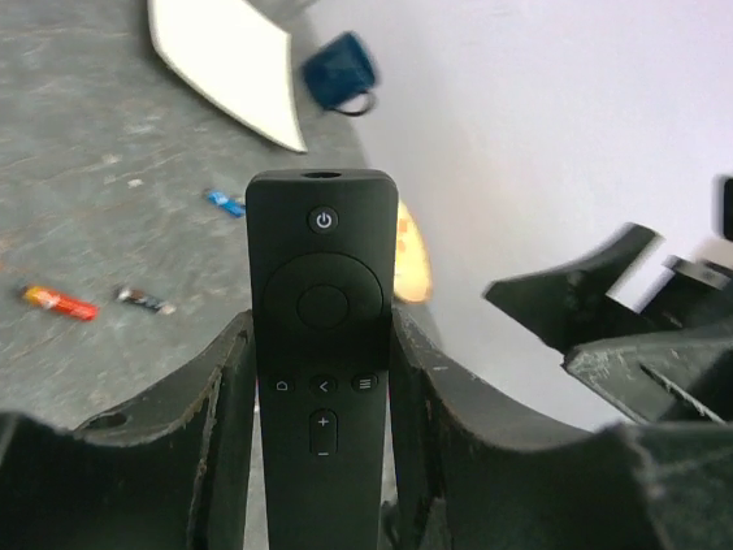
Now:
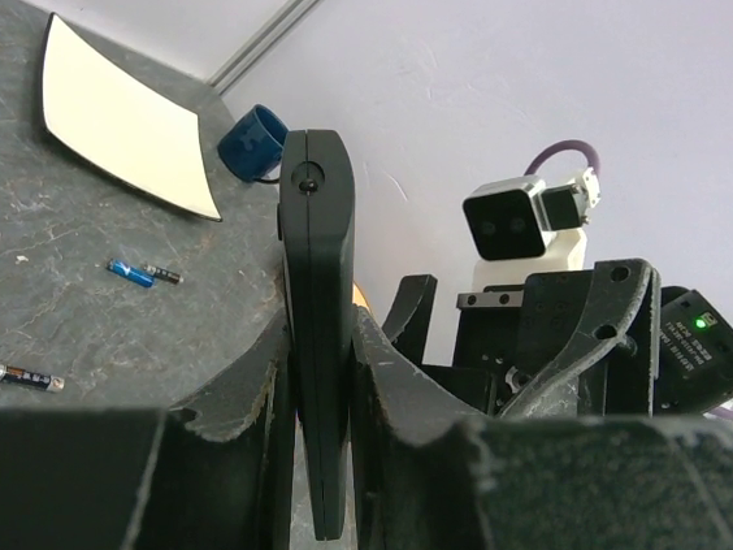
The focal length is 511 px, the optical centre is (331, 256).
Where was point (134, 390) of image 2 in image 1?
[224, 317]
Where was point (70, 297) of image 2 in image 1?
[175, 223]
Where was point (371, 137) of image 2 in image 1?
[454, 78]
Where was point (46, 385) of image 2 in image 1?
[156, 309]
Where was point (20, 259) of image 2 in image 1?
[134, 183]
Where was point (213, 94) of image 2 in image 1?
[297, 5]
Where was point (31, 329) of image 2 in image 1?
[144, 254]
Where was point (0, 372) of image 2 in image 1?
[125, 293]
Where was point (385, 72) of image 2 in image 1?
[482, 10]
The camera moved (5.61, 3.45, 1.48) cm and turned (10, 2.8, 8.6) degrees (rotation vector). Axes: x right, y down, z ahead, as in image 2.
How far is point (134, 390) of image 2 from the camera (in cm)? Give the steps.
Same point in image 1: (224, 317)
Lens distortion: small
With the camera's turn undone = (224, 317) rotated by (-10, -2.8, -8.6) degrees = (211, 430)
Parallax in x = 211 - 134 = 77 px
Pixels from centre = 211 - 331 = -120 px
Depth = (focal length * move right - pixels from centre * move ahead) / parallax = (511 * 5.61 - (-120) * 1.48) / 77 = (2866.71 - (-177.6)) / 77 = 3044.31 / 77 = 39.5 cm
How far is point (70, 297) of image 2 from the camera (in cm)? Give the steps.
Same point in image 1: (175, 223)
Lens distortion: small
With the camera's turn undone = (175, 223) rotated by (-10, -2.8, -8.6) degrees = (149, 339)
Parallax in x = 149 - 70 = 79 px
Pixels from centre = 149 - 331 = -182 px
Depth = (focal length * move right - pixels from centre * move ahead) / parallax = (511 * 5.61 - (-182) * 1.48) / 79 = (2866.71 - (-269.36)) / 79 = 3136.07 / 79 = 39.7 cm
